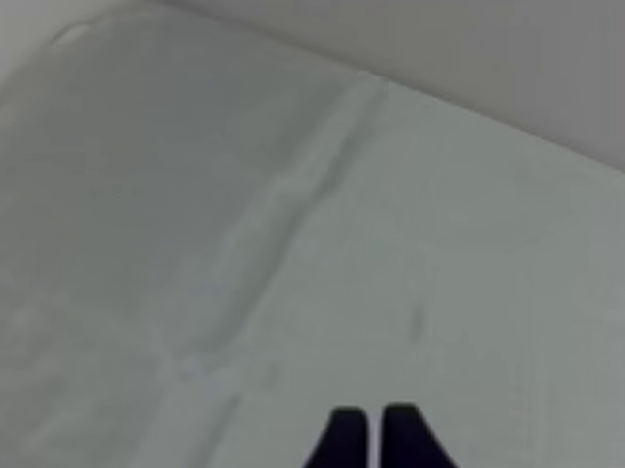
- pixel (608, 61) ↔ pixel (77, 465) distance (centimeters): 49.2
- pixel (206, 227) camera distance (centimeters): 43.2
- closer one (pixel (608, 61), pixel (77, 465)): pixel (77, 465)
- camera range to pixel (403, 101) (centimeters): 59.7
- measured distance pixel (422, 107) to pixel (130, 398) (centimeters): 36.5
- farther target (pixel (130, 398), pixel (305, 8)): pixel (305, 8)
